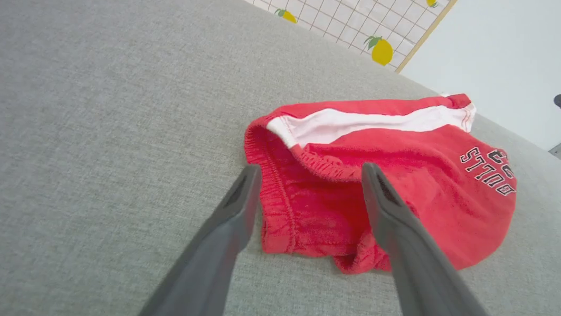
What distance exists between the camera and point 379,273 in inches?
6.68

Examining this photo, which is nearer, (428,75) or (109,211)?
(109,211)

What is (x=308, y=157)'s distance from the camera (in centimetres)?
16.1

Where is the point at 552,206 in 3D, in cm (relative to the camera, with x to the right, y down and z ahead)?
(37.4, 6.8, 31.5)

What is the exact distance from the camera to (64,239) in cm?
12.6

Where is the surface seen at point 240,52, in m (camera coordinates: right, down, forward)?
(-0.039, -0.104, 0.254)

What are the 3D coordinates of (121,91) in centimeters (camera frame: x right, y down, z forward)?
(-10.8, -4.6, 18.1)

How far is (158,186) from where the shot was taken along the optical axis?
15.4 centimetres

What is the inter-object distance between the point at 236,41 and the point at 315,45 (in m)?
0.12

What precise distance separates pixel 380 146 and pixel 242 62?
0.487 ft

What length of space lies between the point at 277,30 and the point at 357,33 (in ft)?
2.04

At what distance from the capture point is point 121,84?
0.18 metres

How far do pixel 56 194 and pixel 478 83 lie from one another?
55.39 inches

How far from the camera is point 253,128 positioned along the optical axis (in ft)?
0.57

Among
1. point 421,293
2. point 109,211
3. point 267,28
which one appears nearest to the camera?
point 421,293

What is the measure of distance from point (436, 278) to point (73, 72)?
23.0 centimetres

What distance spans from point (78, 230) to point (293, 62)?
9.19 inches

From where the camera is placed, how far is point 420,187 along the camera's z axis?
199 mm

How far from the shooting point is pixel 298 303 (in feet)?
0.48

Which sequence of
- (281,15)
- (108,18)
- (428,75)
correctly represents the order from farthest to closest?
(428,75) > (281,15) > (108,18)

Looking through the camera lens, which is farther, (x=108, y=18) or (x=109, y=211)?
(x=108, y=18)

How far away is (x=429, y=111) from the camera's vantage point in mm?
287

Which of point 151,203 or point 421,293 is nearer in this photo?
point 421,293
